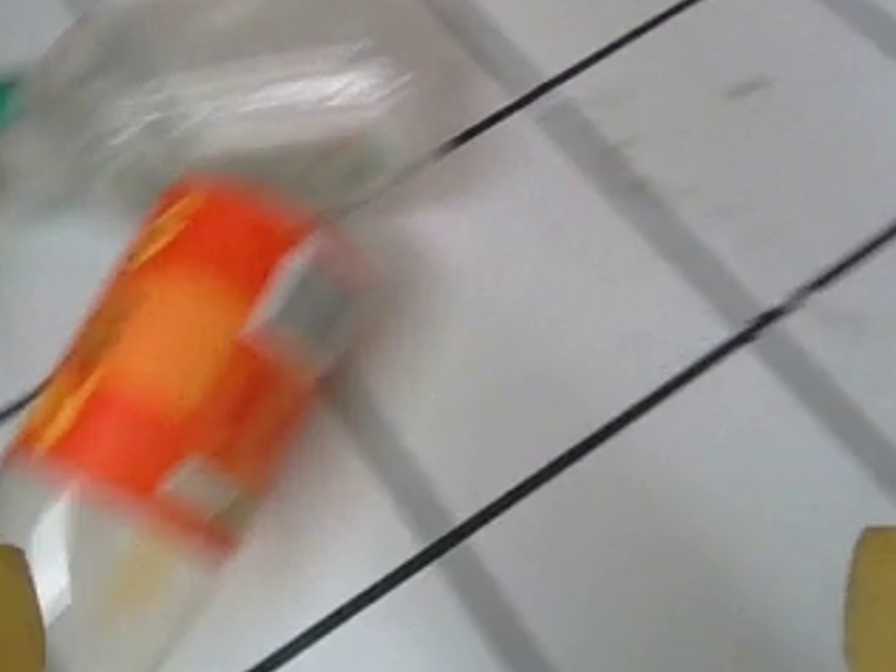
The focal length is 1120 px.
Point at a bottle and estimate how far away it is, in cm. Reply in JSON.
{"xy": [137, 472], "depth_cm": 24.1}
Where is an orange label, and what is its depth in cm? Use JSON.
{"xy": [180, 392], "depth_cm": 24.7}
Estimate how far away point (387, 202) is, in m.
0.336
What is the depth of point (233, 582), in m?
0.279
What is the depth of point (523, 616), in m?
0.266
